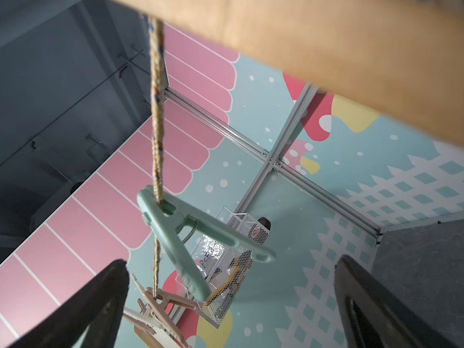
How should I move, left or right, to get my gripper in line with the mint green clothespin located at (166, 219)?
Pretty sure it's left.
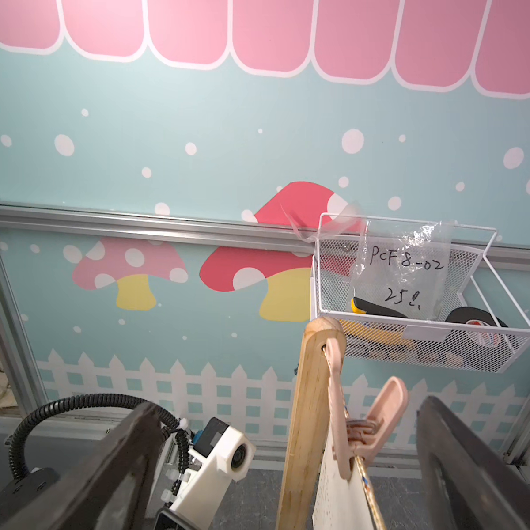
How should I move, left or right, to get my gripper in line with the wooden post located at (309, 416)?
Pretty sure it's right.
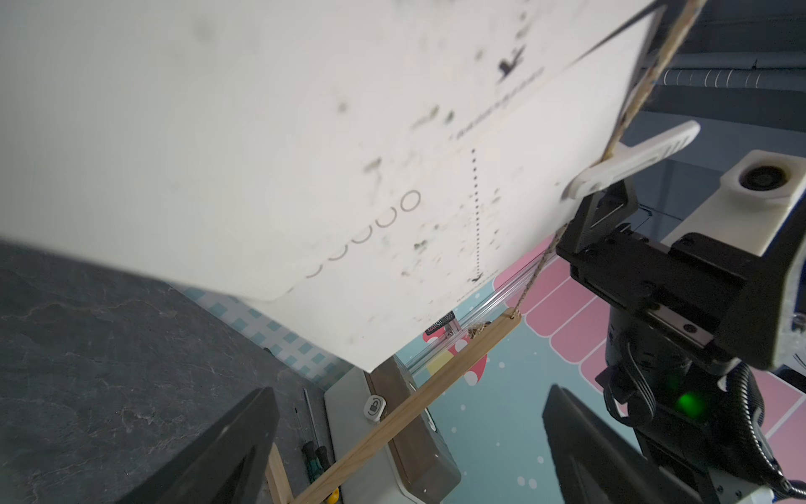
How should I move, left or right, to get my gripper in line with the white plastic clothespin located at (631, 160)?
Pretty sure it's right.
